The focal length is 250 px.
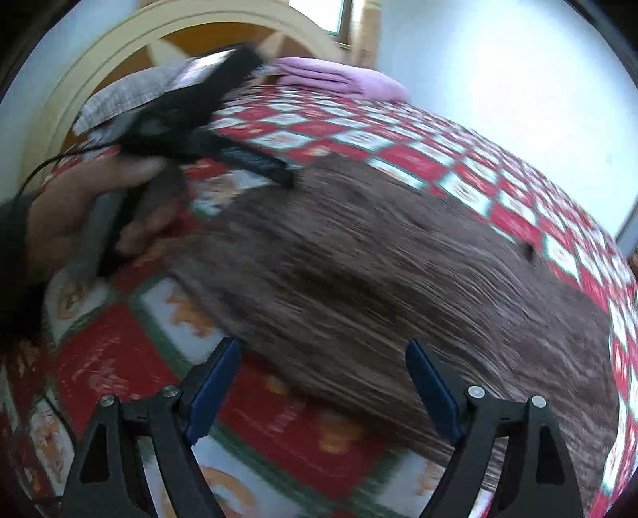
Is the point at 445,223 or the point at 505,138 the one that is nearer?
the point at 445,223

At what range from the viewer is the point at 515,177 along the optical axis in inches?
17.93

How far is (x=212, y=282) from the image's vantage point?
0.493 feet

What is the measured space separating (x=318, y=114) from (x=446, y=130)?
0.459 m

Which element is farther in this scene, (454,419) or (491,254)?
(491,254)

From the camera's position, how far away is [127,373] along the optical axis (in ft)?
0.335

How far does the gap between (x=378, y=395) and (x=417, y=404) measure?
22 mm

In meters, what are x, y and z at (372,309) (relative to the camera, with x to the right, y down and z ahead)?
(0.032, 0.022, 0.151)

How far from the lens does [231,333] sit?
130mm

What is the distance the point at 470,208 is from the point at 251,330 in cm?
31.3

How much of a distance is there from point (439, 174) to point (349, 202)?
215 millimetres

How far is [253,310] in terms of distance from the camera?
142 mm

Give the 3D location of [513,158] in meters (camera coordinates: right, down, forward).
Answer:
(0.767, -0.462, 0.672)

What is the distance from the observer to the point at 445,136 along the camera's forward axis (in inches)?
21.70

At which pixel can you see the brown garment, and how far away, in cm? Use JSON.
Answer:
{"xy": [359, 271], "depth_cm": 17.0}

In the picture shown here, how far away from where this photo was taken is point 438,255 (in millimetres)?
189

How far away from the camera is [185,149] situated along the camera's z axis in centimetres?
12.0

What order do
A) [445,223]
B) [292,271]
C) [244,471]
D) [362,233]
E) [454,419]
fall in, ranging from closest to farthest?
[454,419] → [244,471] → [292,271] → [362,233] → [445,223]
